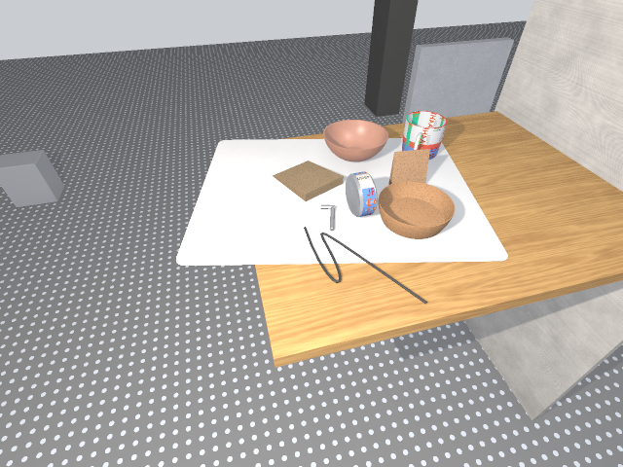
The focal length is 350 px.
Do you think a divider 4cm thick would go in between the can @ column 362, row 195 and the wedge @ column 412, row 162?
Yep
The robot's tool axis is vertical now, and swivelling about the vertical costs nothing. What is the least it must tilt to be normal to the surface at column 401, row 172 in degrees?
77
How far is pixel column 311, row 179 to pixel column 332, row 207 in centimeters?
10
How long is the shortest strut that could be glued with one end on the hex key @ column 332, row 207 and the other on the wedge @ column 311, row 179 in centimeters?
3
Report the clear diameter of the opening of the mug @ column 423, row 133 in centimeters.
9
